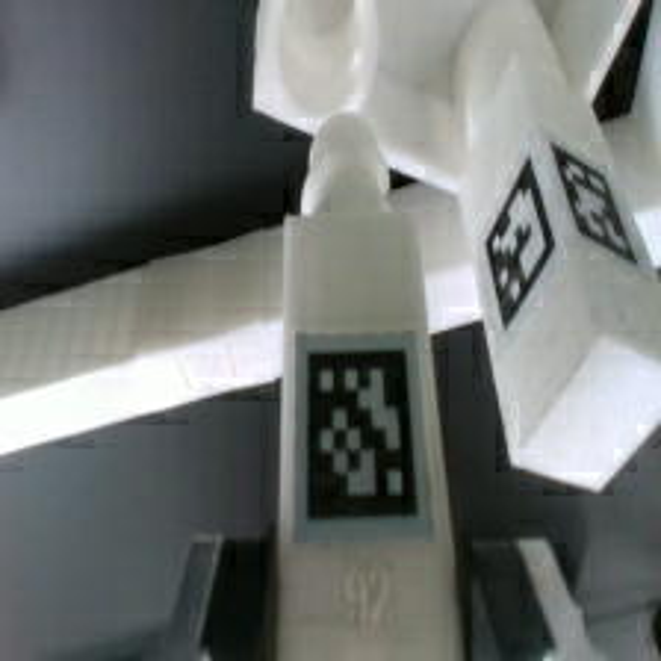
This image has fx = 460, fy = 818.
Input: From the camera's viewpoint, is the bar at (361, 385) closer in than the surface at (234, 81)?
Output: Yes
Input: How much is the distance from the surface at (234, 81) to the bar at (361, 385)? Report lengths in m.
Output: About 0.112 meters
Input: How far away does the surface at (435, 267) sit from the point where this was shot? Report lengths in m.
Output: About 0.178 meters
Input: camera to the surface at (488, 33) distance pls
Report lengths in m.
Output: About 0.155 meters
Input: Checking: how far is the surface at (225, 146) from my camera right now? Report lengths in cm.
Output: About 18.0 centimeters
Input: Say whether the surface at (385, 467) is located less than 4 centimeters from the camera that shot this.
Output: No
